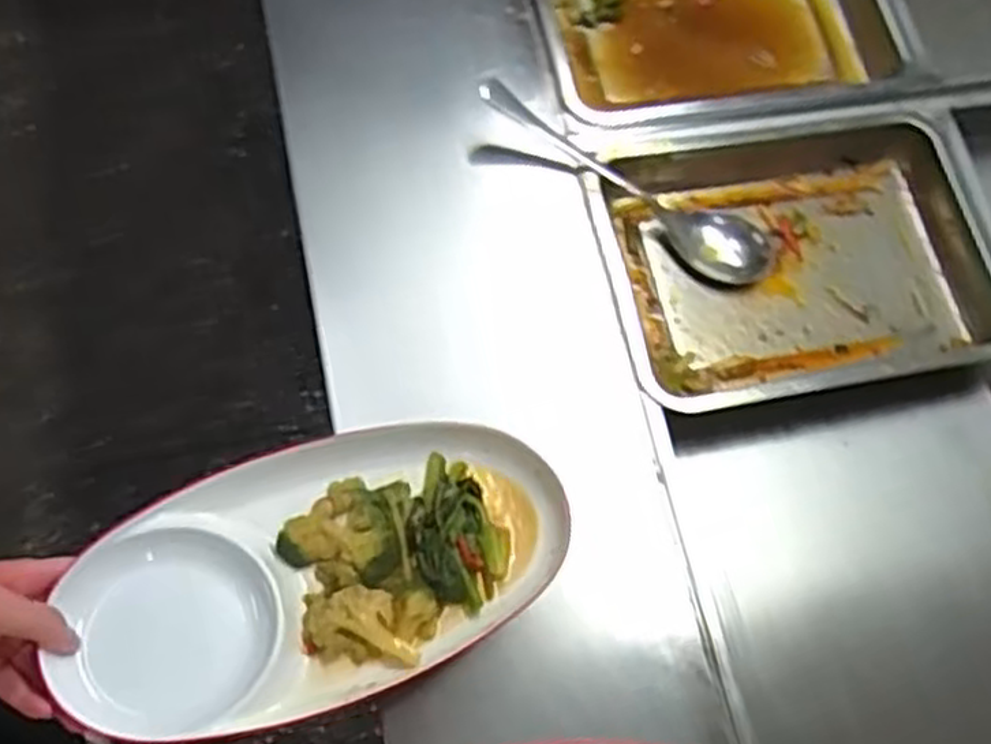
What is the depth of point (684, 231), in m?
0.825
